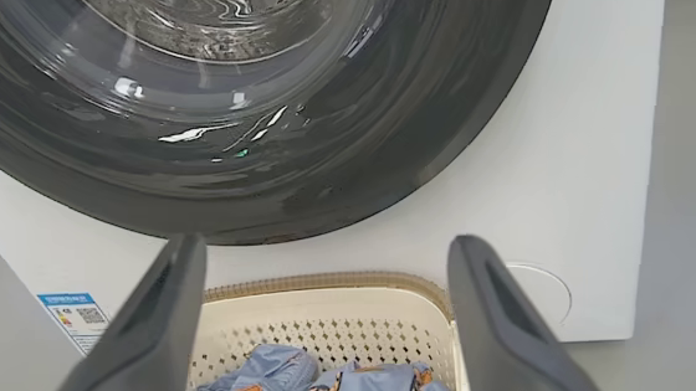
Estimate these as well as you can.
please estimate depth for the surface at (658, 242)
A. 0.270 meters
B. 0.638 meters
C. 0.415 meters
B
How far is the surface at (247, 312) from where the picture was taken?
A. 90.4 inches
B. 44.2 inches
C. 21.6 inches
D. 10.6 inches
C
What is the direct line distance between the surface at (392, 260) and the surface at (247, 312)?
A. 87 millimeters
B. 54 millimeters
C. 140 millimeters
C
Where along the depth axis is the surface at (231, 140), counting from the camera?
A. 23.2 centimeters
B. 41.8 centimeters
B
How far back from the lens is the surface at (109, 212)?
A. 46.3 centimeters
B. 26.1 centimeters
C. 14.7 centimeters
A
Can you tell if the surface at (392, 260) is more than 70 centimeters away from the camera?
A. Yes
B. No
B
